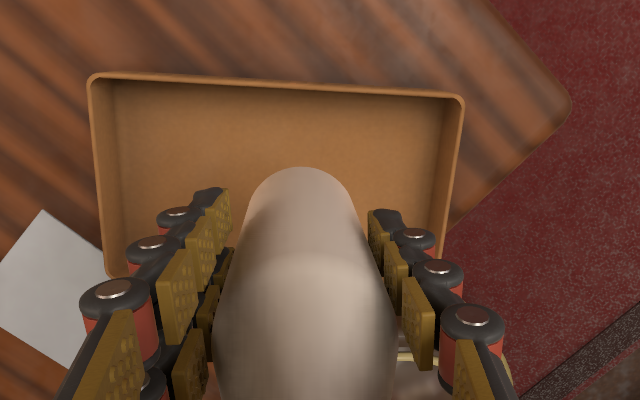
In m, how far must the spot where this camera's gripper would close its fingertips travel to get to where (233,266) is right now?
0.027

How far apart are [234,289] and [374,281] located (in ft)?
0.140

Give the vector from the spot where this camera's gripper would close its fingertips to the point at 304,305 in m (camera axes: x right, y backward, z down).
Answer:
(0.003, 0.051, 0.007)

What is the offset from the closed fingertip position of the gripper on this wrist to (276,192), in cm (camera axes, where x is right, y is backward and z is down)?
(-1.3, -3.4, -2.4)

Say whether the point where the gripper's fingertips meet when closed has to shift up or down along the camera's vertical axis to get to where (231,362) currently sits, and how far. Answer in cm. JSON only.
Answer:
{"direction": "down", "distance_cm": 2.1}

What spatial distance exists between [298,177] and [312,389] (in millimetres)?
132

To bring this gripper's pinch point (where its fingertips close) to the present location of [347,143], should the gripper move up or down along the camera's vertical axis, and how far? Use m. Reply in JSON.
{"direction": "up", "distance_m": 0.073}

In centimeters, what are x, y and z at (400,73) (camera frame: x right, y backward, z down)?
(7.2, -39.6, -11.3)

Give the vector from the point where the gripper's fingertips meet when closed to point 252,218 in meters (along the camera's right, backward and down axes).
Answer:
(-0.021, -0.020, -0.013)

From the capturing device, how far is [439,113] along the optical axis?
0.403 metres

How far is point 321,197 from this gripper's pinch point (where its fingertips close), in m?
0.033

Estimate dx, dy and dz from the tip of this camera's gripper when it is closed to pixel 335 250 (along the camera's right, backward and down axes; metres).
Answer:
(0.012, 0.027, -0.005)

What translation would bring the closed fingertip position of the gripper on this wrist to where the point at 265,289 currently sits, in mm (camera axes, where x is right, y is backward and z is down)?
(-8, 44, 4)

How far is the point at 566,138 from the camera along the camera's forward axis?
0.845 m

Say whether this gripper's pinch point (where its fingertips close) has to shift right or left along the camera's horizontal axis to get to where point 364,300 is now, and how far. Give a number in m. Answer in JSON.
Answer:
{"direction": "right", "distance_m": 0.020}

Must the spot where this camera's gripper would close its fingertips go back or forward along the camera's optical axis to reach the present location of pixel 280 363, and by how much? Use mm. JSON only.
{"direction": "back", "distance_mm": 64}

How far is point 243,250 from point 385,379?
6.8 cm

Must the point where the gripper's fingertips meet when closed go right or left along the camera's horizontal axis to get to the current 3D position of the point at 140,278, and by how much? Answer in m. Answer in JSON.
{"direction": "left", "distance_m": 0.037}

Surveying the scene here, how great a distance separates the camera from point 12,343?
0.467 metres

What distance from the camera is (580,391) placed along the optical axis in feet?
3.409
